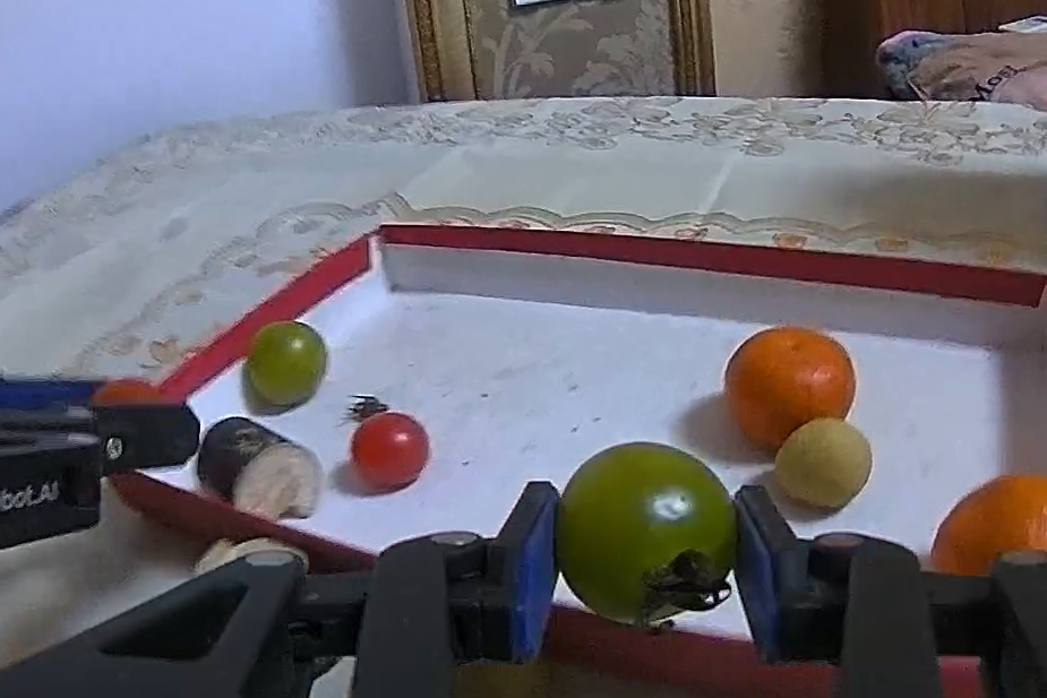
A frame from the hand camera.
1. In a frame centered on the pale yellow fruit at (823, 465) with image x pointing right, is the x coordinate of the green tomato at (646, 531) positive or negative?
negative
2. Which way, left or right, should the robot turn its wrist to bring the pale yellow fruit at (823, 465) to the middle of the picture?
right
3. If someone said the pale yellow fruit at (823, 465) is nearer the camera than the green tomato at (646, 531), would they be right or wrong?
wrong
